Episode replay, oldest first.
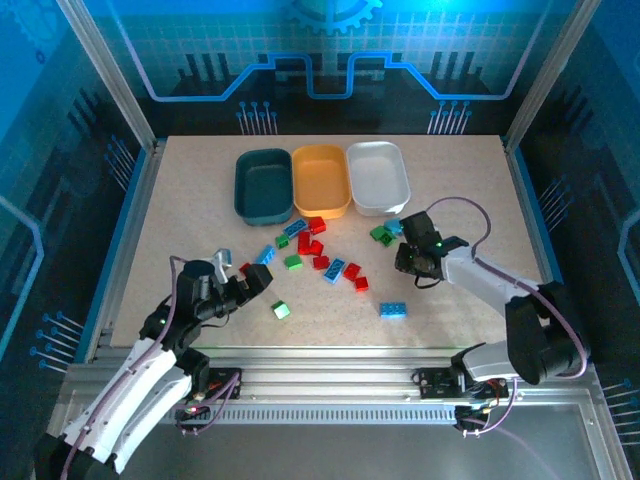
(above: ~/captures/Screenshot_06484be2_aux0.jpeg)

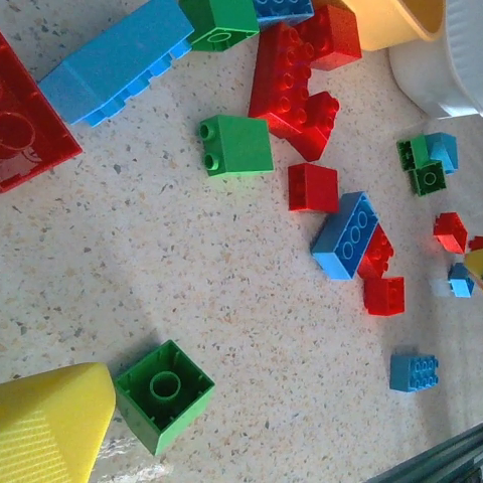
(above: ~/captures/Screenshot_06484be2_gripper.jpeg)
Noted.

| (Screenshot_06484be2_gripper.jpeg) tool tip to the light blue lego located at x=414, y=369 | 0.303 m |
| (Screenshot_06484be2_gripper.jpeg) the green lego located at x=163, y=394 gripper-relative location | 0.064 m left; 0.070 m down; 0.058 m forward |
